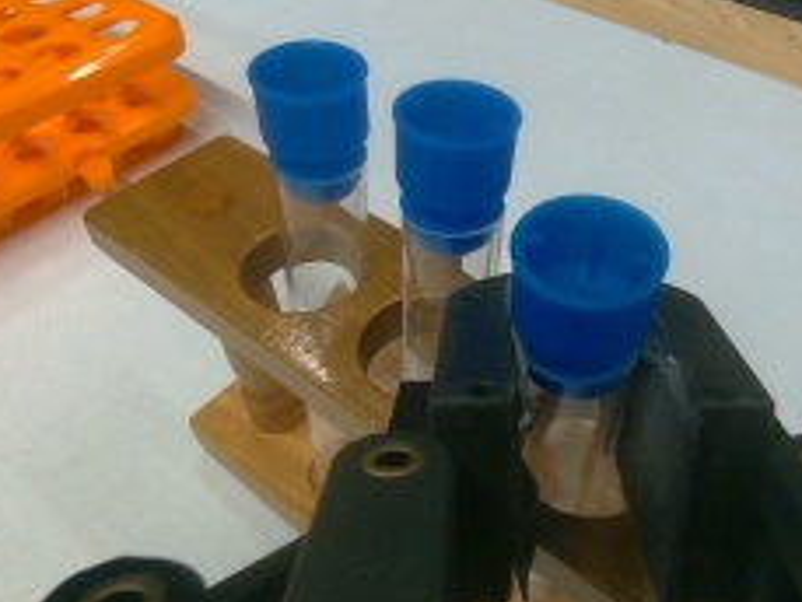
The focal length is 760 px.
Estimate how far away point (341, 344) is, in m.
0.12
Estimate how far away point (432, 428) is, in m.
0.07
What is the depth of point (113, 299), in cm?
24.8
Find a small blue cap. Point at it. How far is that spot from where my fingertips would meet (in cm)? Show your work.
Where the fingertips would meet: pixel (552, 348), depth ≈ 11.2 cm
Small blue cap: pixel (306, 75), depth ≈ 10.5 cm
Ahead = object depth − fingertip depth = 10.5 − 11.2 = -0.7 cm
Right of the fingertips ≈ -3.5 cm
Down from the fingertips ≈ -3.8 cm
Distance = √(ahead² + right² + down²) = √((-0.7)² + (-3.5)² + (-3.8)²) = 5.2 cm
